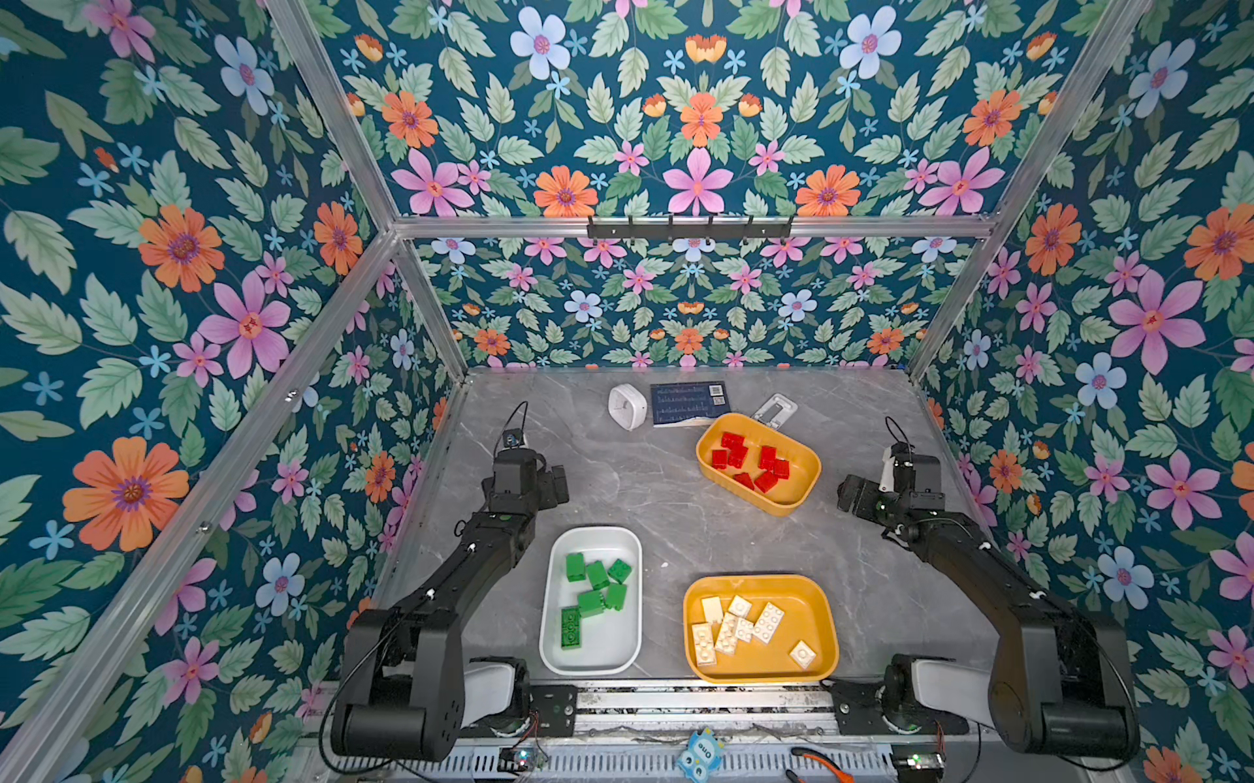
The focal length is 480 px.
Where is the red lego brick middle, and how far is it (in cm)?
(767, 455), 103.5 cm
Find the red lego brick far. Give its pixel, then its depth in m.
(734, 444), 1.052 m
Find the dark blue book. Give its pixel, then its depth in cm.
(673, 404), 113.9 cm
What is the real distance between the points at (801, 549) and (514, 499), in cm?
54.9
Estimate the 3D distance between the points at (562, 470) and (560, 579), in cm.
21.0
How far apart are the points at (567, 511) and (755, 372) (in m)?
0.584
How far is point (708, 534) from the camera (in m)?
0.946
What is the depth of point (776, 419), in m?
1.105
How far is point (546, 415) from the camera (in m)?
1.142
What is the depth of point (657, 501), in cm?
99.0
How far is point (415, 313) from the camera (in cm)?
107.3
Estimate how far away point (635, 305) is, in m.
1.118
